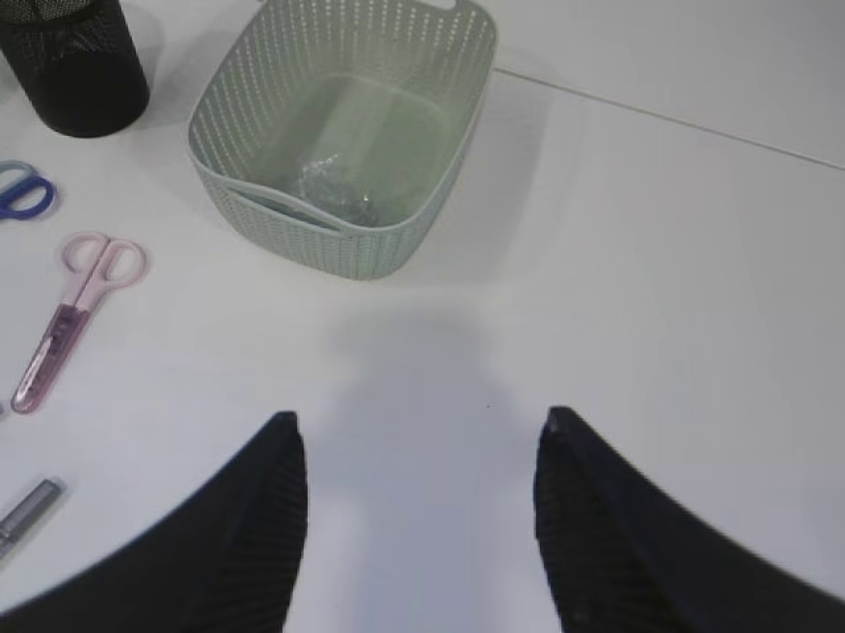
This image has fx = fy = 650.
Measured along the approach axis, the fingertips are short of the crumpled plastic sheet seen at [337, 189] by 357 mm.
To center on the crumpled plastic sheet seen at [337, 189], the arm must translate left.
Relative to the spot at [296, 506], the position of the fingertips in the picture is higher.
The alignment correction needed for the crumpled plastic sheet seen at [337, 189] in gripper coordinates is 52 mm to the left and 53 mm down.
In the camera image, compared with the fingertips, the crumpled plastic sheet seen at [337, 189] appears higher.
